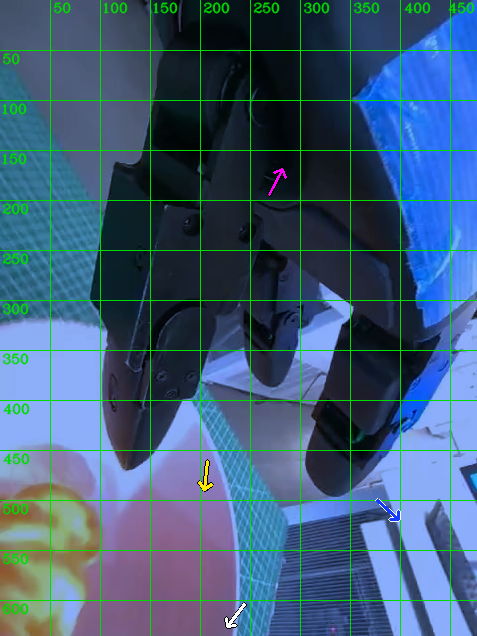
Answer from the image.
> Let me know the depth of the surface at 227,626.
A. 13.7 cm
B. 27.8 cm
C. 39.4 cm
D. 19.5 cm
D
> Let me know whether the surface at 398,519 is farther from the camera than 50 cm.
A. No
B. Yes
B
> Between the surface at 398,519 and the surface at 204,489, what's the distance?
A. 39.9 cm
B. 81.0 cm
B
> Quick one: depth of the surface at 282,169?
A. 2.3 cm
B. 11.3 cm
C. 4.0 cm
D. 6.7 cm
D
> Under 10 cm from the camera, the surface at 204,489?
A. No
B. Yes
A
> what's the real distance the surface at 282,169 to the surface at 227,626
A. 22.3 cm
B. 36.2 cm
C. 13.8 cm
A
